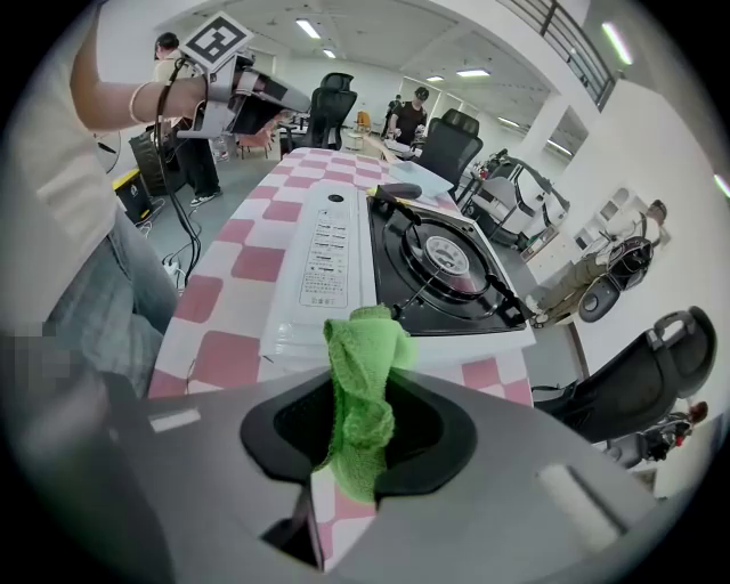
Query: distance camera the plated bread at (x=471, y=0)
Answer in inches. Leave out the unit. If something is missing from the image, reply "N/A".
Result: N/A
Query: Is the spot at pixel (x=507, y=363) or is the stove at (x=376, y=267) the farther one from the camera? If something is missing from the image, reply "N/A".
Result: spot at pixel (x=507, y=363)
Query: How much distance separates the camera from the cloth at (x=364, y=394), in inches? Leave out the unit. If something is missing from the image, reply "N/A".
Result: 3.0
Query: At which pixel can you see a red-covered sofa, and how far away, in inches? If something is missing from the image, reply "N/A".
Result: N/A
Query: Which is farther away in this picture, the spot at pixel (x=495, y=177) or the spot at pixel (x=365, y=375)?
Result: spot at pixel (x=495, y=177)
